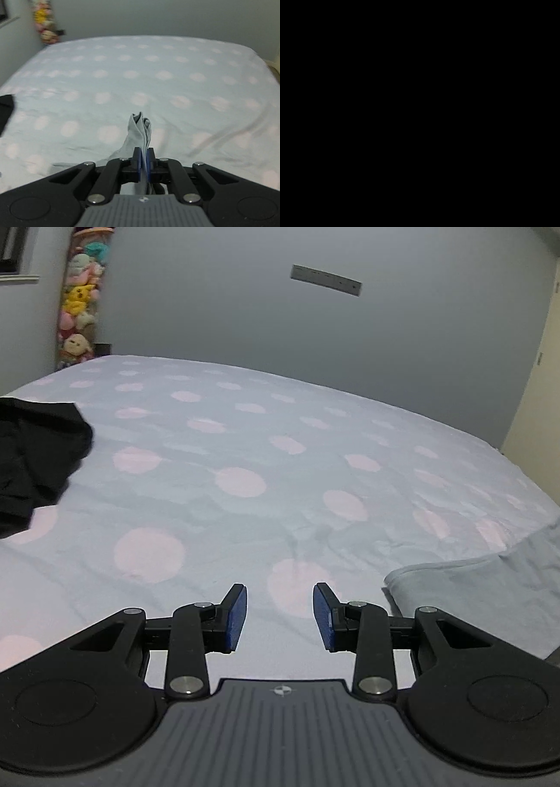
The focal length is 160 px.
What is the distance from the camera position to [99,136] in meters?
0.505

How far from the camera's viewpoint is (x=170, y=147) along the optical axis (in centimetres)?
45.4

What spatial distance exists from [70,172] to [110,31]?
82.24 inches

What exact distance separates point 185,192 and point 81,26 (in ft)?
7.529

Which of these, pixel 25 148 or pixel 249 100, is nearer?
pixel 25 148

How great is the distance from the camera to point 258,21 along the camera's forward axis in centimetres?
131.0

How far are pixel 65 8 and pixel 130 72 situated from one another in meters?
1.793

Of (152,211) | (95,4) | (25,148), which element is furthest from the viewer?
(95,4)

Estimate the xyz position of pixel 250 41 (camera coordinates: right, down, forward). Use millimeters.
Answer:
(1368, -893, 1523)

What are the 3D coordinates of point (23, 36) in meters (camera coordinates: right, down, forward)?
(-1.566, -1.024, 1.568)

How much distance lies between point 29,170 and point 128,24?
183.2 cm

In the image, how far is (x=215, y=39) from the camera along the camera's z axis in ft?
5.376

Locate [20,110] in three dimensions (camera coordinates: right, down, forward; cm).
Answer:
(-58.3, -1.4, 63.2)

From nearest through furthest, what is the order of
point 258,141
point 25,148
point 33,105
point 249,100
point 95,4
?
point 258,141 < point 25,148 < point 249,100 < point 33,105 < point 95,4

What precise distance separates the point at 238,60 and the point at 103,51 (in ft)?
2.724

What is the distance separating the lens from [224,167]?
386 millimetres

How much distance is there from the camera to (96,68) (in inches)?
31.76

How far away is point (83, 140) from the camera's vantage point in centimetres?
50.0

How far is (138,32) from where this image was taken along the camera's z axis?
1791mm

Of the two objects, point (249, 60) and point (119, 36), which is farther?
point (119, 36)

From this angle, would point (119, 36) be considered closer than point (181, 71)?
No

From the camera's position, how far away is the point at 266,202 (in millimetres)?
43

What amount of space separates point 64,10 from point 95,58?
152.9cm
